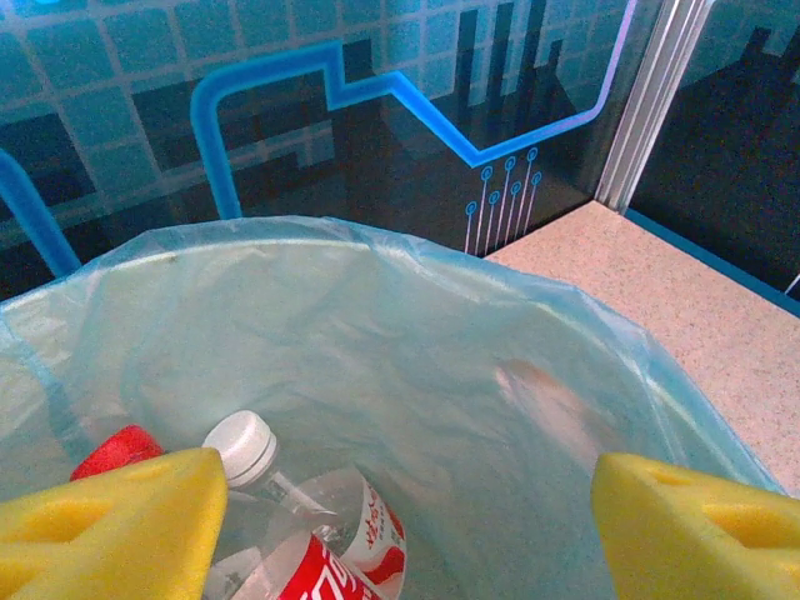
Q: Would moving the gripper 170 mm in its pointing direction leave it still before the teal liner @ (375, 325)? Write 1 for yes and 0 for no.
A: 0
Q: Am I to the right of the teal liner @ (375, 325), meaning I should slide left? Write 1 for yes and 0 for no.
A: 1
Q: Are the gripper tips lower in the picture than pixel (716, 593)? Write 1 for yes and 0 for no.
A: 0
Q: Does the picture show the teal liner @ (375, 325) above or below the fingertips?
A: above
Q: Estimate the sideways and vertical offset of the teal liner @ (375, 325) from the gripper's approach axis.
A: left: 13 mm, then down: 24 mm
